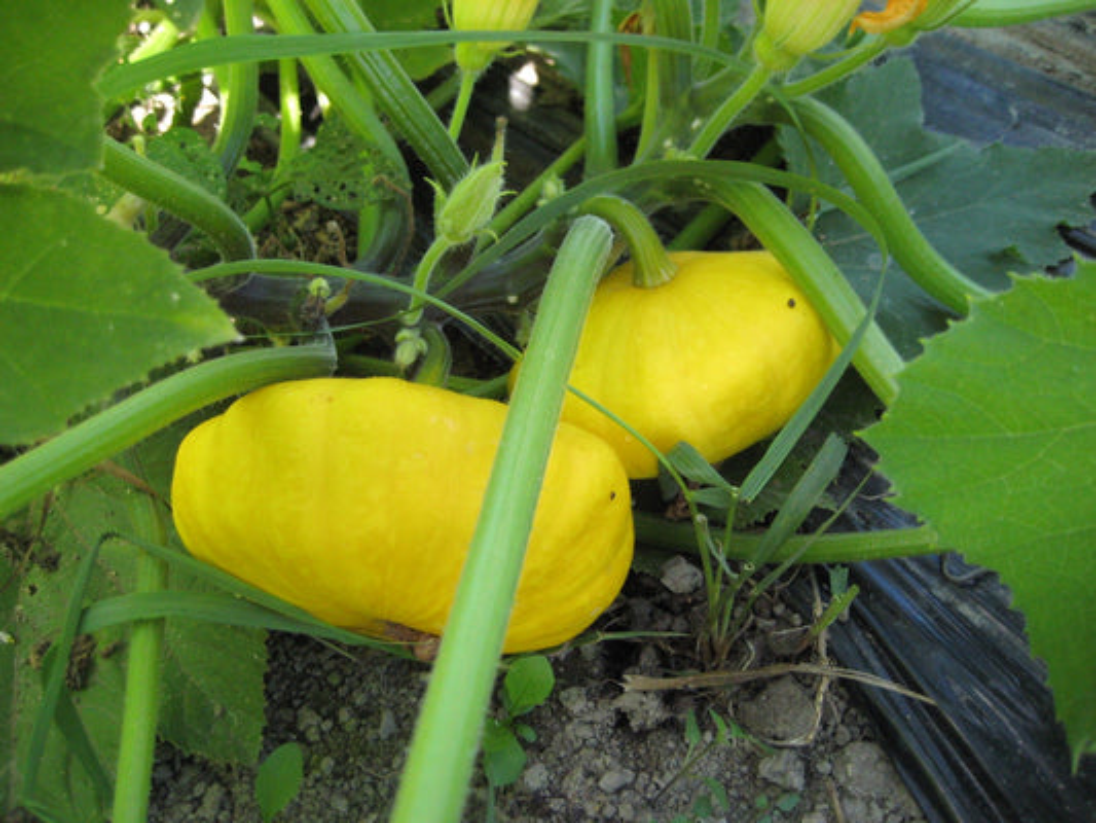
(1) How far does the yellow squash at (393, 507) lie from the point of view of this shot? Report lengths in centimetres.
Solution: 55
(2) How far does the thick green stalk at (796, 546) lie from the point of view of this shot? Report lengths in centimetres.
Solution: 61
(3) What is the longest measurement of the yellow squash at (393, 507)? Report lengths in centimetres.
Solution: 16
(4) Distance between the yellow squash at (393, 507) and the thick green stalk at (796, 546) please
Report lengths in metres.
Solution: 0.16
